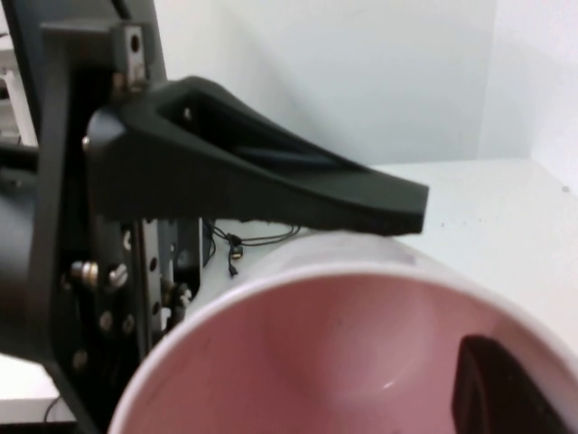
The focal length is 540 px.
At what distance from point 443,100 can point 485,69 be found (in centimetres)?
8.5

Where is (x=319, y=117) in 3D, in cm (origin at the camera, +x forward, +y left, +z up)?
(100.2, -6.9, 19.4)

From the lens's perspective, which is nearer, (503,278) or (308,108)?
(503,278)

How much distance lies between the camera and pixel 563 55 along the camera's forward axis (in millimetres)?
808

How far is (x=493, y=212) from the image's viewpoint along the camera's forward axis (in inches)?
33.09

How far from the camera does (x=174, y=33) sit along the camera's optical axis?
92.4 centimetres

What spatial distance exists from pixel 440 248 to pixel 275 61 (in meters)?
0.434

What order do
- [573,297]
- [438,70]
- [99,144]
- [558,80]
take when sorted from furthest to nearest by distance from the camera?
[438,70], [558,80], [573,297], [99,144]

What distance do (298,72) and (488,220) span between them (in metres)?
0.407

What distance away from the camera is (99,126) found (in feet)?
0.425

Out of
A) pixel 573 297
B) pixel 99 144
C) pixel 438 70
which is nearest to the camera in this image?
pixel 99 144

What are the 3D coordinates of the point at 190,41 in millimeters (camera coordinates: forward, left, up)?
(931, 155, 310)

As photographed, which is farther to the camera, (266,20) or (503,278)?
(266,20)

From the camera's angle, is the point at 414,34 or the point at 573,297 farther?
the point at 414,34

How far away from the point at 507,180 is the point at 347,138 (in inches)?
11.36

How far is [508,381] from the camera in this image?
91 millimetres

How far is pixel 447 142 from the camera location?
1.035 metres

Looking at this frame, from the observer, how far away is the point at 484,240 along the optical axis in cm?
77.3

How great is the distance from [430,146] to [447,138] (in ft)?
0.111

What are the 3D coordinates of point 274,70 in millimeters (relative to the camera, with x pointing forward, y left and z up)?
(958, 13, 269)

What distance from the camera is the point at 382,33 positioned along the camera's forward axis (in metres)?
0.929

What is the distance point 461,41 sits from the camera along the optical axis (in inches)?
36.89

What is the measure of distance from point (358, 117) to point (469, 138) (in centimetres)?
21.6
